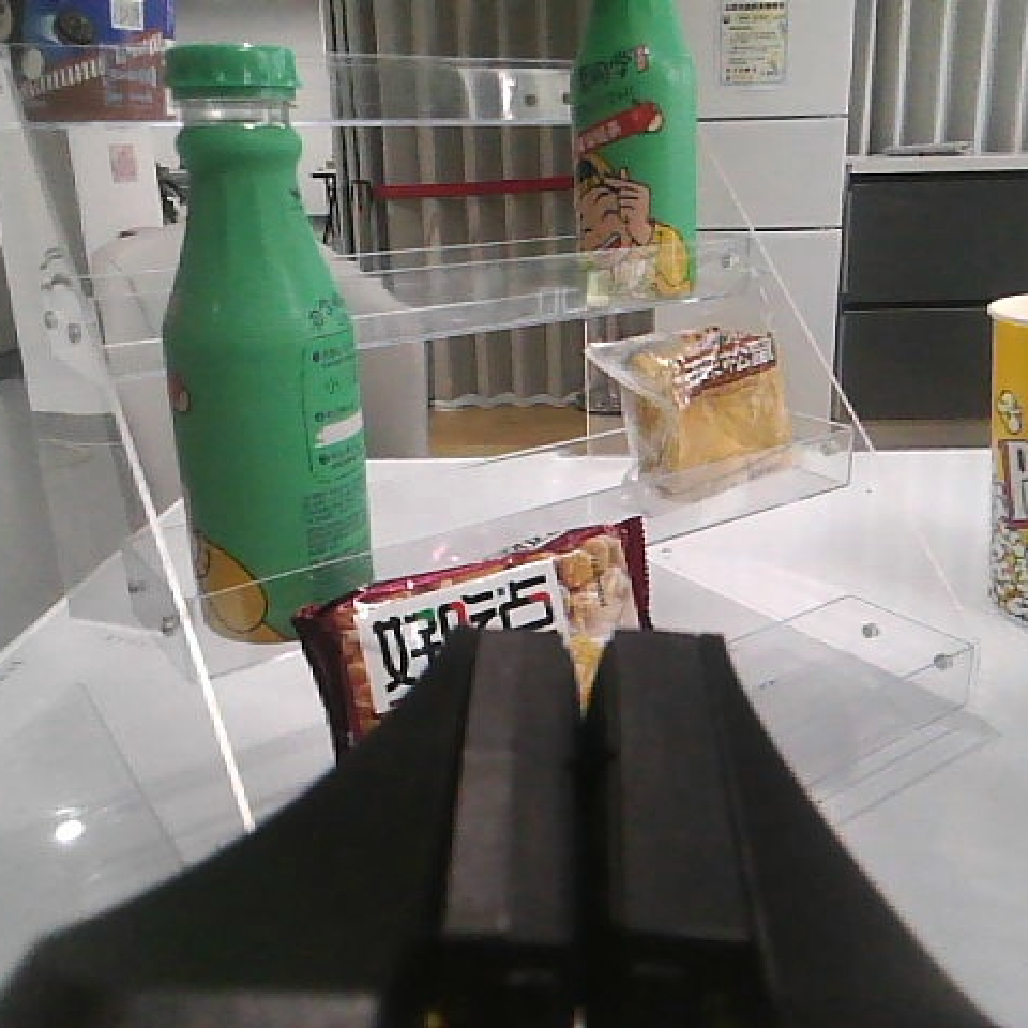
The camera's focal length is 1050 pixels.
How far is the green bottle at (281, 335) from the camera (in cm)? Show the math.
True span ≈ 6.4 cm
Endpoints: (162, 351), (351, 327)
Span in pixels = √((351 - 162)² + (351 - 327)²) = 191 px
Depth = focal length × true span / span in pixels = 1050 × 6.4 / 191 = 35.2 cm
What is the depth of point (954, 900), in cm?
39.4
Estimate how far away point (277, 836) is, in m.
0.074
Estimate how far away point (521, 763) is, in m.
0.089
